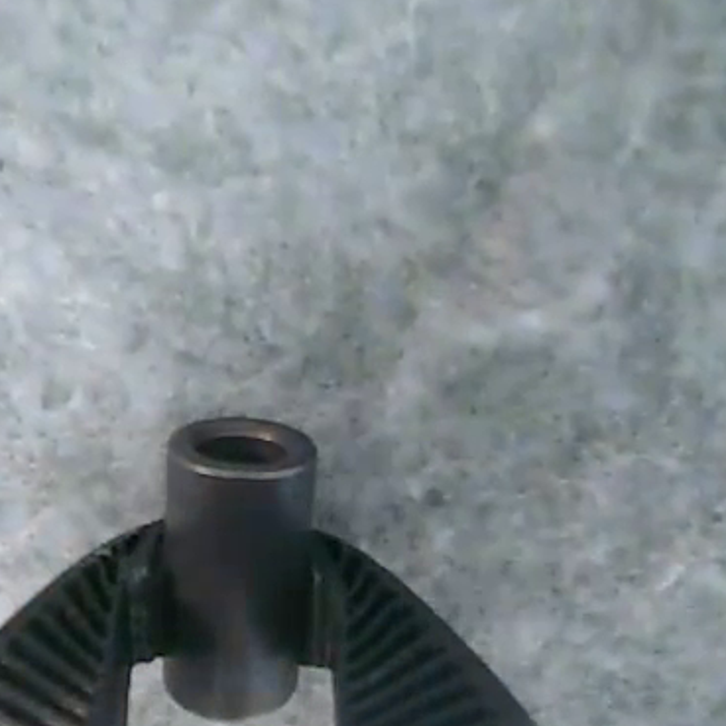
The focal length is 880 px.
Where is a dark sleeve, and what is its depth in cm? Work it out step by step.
Position in the image: (237, 510)
Opposite edges: (232, 721), (242, 418)
Span in pixels = √((242 - 232)² + (721 - 418)²) = 303 px
Physical span ≈ 4.0 cm
Depth = focal length × physical span / span in pixels = 880 × 4.0 / 303 = 11.6 cm
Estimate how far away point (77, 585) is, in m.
0.110
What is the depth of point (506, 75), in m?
0.115
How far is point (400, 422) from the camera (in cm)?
12.7
